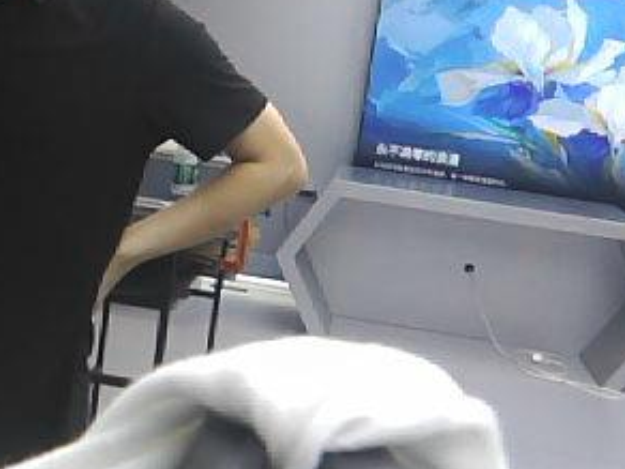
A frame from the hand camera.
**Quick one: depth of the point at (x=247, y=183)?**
Around 1.36m.

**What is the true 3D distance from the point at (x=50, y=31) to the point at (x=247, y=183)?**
Looks like 0.32m.

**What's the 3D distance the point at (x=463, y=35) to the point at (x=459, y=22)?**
About 0.07m, straight-line.

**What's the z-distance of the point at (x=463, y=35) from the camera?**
The point at (x=463, y=35) sits about 5.24m away.

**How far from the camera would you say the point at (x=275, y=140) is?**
Roughly 1.35m from the viewpoint.

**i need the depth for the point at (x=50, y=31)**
I'd say 1.19m.

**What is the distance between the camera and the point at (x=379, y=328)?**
4.78m or so.

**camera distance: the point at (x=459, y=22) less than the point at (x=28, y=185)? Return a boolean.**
false

